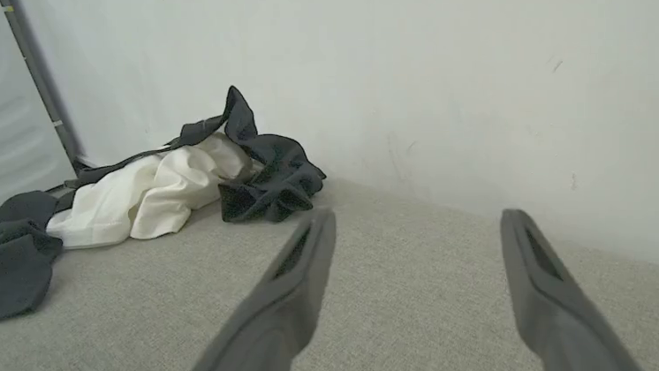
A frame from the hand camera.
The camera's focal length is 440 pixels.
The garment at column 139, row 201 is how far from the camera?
Approx. 45.4 centimeters.

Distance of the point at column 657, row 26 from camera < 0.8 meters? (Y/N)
Y.

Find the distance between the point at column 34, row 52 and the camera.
Approx. 162.5 centimeters.

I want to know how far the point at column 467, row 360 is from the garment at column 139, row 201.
Approx. 34.1 centimeters.

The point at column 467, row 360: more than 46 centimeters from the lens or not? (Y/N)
N.

